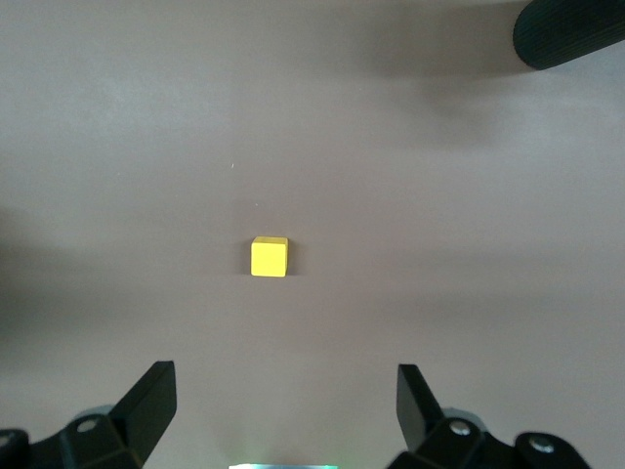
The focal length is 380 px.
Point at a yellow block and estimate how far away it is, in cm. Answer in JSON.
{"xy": [270, 257], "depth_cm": 54.3}
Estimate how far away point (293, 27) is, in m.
0.529
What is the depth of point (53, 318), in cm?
61.0
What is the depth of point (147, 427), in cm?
12.6
